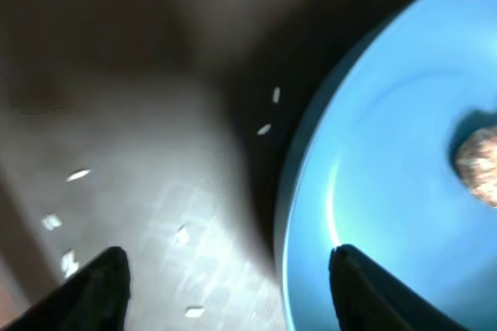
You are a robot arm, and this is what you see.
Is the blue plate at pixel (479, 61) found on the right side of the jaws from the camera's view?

yes

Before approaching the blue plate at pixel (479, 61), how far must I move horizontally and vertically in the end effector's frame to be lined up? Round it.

12cm right / 3cm up.

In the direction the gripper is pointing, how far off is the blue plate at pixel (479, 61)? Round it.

10cm forward.

